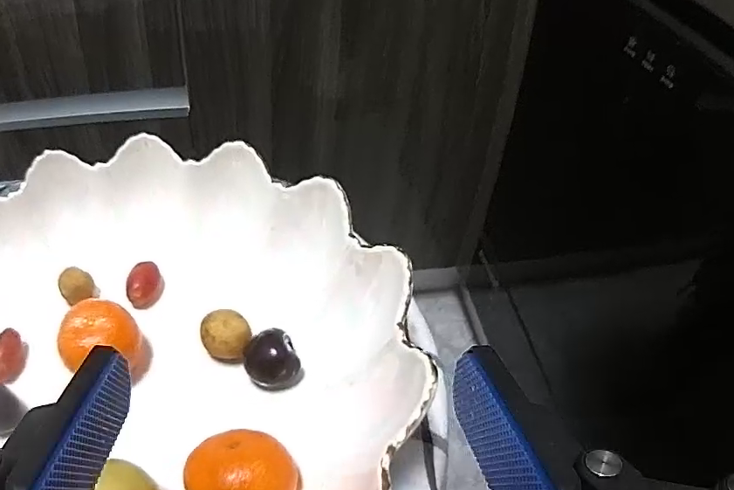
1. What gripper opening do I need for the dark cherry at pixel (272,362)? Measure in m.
Approximately 0.026m
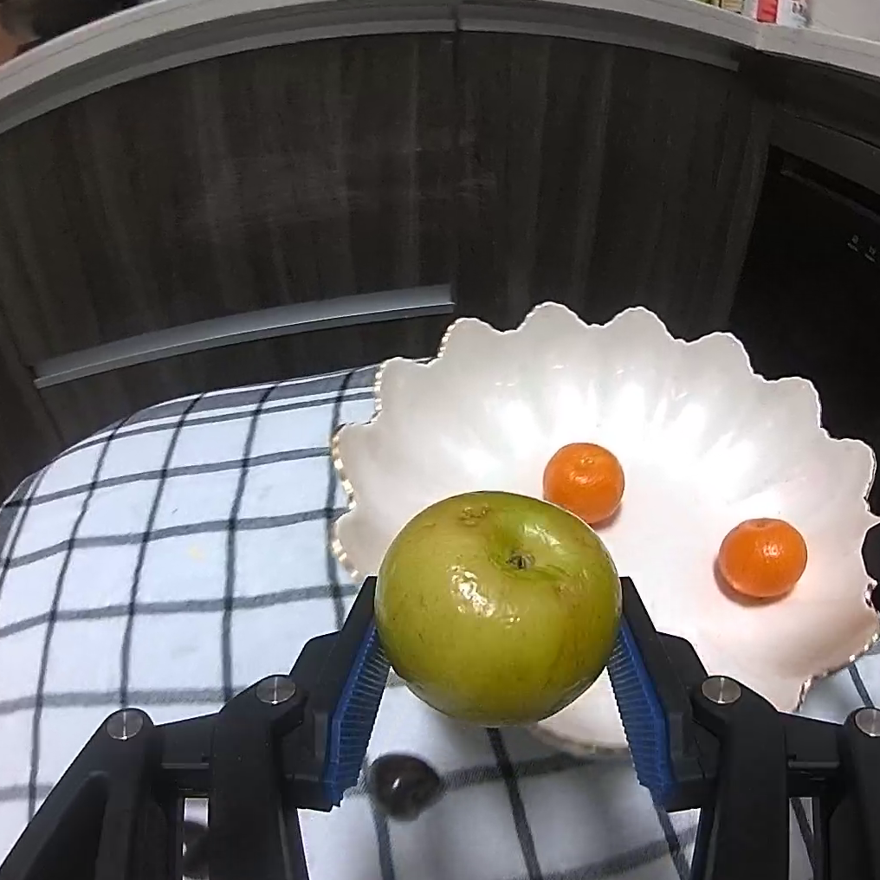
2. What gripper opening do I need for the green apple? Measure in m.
Approximately 0.044m
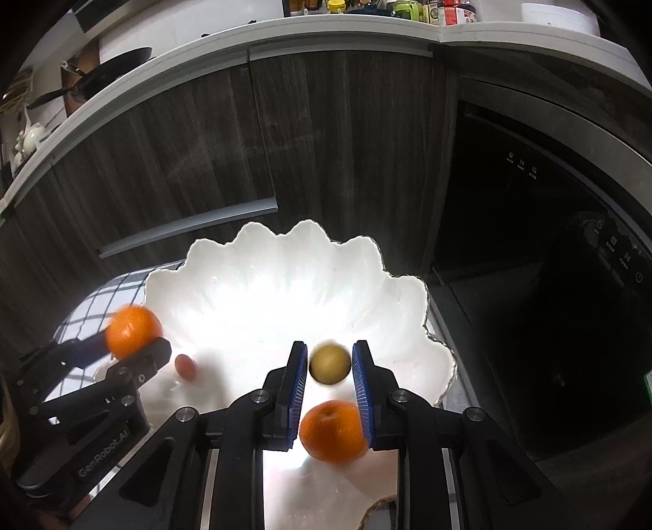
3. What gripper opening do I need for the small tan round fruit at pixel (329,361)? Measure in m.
Approximately 0.019m
